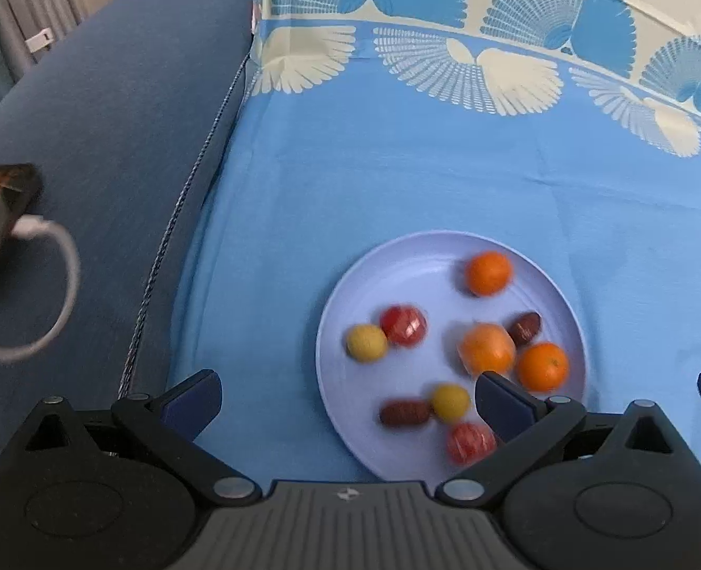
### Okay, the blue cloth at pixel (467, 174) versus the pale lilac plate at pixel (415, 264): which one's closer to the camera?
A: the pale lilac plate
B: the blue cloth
A

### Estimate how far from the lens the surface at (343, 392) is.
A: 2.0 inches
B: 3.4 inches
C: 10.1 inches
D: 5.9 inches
C

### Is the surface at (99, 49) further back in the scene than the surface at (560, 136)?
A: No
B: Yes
A

